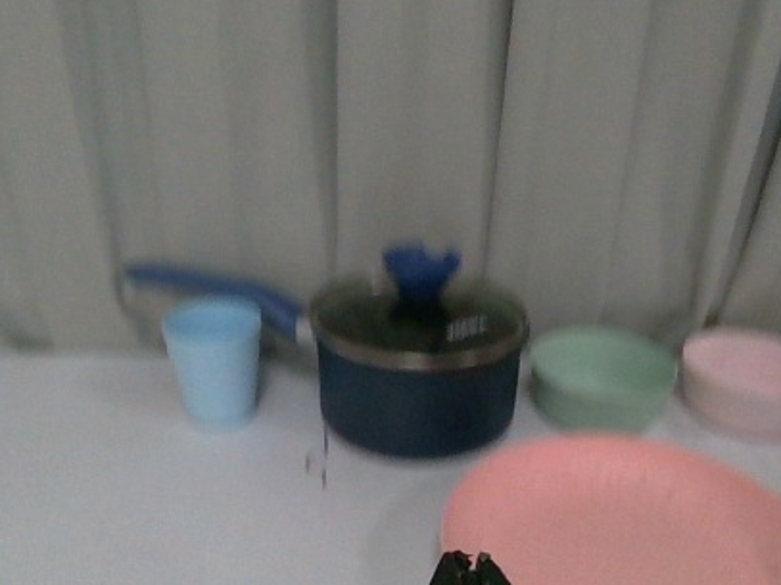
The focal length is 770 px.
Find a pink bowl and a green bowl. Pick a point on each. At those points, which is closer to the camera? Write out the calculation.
Pink bowl: at (747, 396), depth: about 60.1 cm
Green bowl: at (601, 376), depth: about 67.9 cm
Comparison: 60.1 < 67.9
Closer to the camera: pink bowl
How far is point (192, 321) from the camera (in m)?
0.61
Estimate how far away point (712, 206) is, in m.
0.63
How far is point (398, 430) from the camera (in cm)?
56.1
